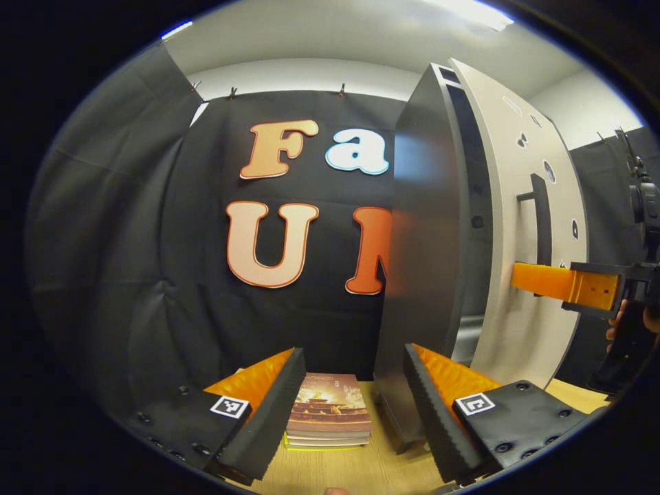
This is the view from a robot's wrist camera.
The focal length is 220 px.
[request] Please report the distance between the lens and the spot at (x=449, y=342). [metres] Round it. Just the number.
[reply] 0.24
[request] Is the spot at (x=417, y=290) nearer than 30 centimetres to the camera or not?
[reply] nope
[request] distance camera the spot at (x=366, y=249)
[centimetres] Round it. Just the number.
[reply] 70
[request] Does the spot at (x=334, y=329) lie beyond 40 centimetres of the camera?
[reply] yep
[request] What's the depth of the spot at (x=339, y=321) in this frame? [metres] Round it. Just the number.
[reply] 0.68
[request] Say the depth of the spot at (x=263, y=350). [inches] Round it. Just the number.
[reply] 27
